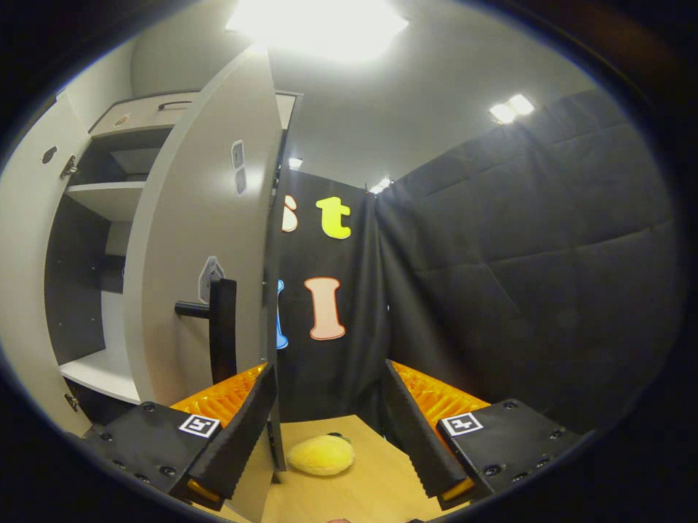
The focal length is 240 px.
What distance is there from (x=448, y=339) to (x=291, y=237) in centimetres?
83.3

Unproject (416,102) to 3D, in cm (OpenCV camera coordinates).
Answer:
(65.0, -159.5, 153.5)

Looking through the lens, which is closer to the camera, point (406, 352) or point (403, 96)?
point (406, 352)

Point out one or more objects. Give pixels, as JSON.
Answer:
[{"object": "yellow plush fruit", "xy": [321, 455]}]

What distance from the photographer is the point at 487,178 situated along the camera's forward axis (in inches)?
29.18

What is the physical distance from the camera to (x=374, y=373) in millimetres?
1014

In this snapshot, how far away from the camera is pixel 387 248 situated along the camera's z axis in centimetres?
119.5

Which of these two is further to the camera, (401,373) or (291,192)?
(291,192)

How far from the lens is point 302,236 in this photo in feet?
3.371

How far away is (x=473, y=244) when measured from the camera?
0.793m

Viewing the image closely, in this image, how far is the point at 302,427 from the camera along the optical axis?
28.66 inches

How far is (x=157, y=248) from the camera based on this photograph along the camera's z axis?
0.105 metres

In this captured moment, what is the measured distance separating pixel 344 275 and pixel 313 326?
0.308 metres

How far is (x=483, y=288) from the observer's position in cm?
73.5

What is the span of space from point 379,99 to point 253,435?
2.248m

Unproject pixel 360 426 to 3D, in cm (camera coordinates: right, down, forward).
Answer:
(7.1, 78.7, 74.6)

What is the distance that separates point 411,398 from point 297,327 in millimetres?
874
